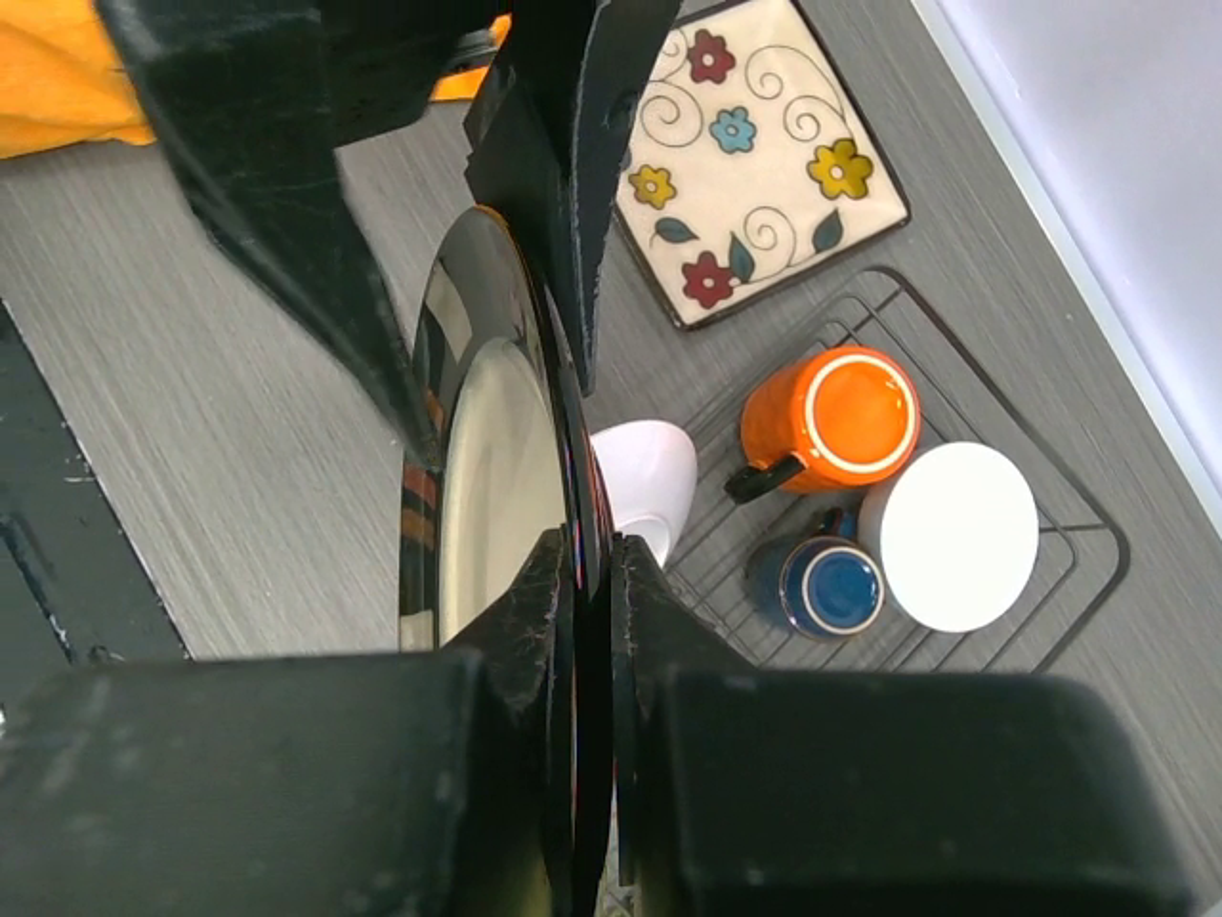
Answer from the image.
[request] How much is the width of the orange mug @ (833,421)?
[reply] 7.6cm
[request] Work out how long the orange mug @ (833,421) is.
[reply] 11.3cm
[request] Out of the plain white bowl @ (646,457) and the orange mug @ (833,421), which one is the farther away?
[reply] The orange mug
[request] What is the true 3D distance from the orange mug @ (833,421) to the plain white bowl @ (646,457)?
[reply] 12.7cm
